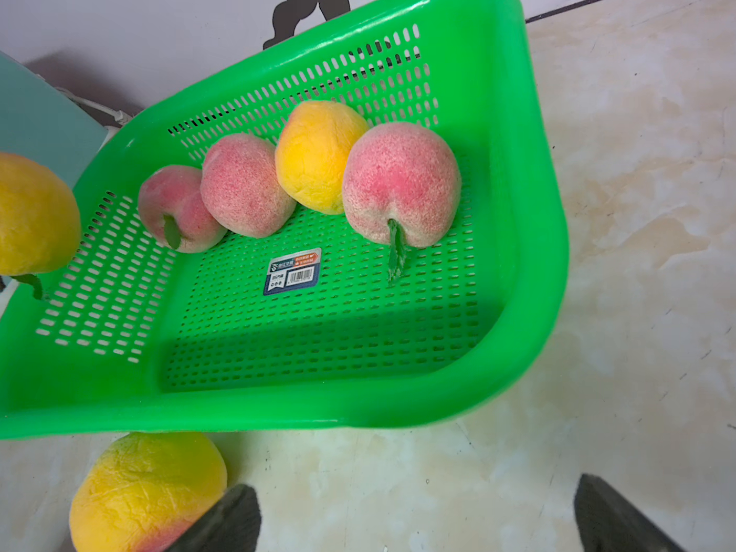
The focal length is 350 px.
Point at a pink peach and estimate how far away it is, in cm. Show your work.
Location: (401, 174)
Opposite edges: (343, 177), (460, 190)
Size in the image = sqrt((460 - 343)^2 + (190 - 177)^2) = 118 px
Actual size: about 7.5 cm
Depth = focal length * actual size / size in the image = 350 * 7.5 / 118 = 22.2 cm
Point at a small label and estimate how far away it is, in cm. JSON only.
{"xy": [293, 272], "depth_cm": 30.4}
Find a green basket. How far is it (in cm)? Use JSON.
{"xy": [156, 342], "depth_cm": 32.1}
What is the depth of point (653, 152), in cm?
23.5
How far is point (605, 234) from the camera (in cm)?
22.4
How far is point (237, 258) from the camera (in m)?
0.339
